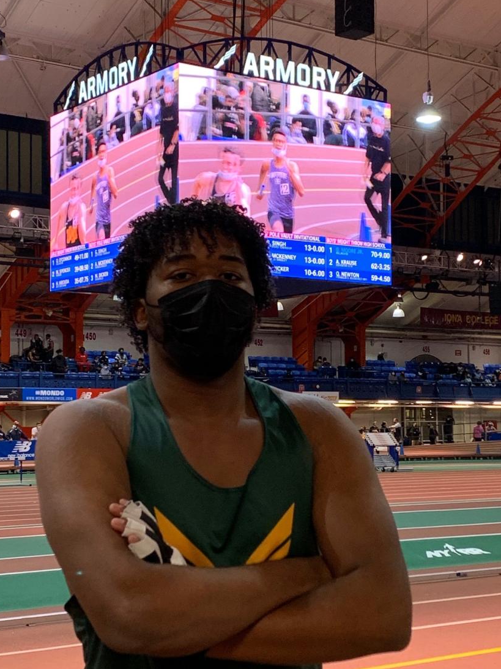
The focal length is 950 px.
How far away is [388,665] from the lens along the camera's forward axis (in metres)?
5.97

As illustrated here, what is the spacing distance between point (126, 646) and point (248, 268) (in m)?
0.81

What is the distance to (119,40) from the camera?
90.2 feet

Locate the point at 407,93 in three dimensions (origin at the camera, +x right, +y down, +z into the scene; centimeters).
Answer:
(519, -795, 3145)

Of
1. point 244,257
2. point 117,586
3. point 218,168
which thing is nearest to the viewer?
point 117,586

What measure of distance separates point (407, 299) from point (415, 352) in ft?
10.3

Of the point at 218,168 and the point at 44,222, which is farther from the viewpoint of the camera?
the point at 44,222

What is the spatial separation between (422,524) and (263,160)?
784cm

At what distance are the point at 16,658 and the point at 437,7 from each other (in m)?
26.1

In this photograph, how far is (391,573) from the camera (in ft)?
5.73

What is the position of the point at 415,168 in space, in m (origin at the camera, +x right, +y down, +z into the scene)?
(6.26, -6.28, 36.05)

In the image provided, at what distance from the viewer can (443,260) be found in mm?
37575

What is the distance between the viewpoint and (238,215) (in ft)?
6.46

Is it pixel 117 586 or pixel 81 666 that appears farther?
pixel 81 666

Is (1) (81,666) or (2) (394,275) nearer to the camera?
(1) (81,666)

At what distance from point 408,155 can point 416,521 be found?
972 inches

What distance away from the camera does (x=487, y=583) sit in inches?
349

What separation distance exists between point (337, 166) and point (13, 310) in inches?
825

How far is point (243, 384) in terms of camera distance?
1.90 m

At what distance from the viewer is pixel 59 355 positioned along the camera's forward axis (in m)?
33.0

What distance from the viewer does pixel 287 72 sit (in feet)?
60.6

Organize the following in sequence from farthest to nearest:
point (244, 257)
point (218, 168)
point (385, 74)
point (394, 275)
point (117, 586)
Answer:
1. point (394, 275)
2. point (385, 74)
3. point (218, 168)
4. point (244, 257)
5. point (117, 586)

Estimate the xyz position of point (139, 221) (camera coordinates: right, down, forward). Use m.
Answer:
(-0.23, -0.24, 2.02)
